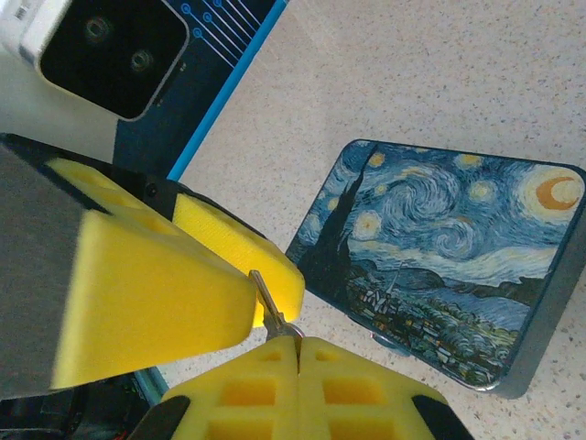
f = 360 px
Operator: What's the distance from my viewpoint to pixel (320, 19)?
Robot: 58.9 cm or so.
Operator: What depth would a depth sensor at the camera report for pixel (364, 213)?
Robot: Depth: 26.0 cm.
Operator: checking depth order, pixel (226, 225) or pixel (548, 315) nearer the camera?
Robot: Closer: pixel (226, 225)
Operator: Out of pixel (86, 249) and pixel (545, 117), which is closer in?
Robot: Pixel (86, 249) is in front.
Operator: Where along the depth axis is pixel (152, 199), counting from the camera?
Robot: Roughly 14.3 cm from the viewpoint.
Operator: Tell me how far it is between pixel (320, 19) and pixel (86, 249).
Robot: It's about 62.9 cm.
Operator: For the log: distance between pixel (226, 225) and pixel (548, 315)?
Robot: Somewhere around 18.3 cm.
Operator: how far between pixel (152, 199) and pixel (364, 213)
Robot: Estimated: 16.0 cm.
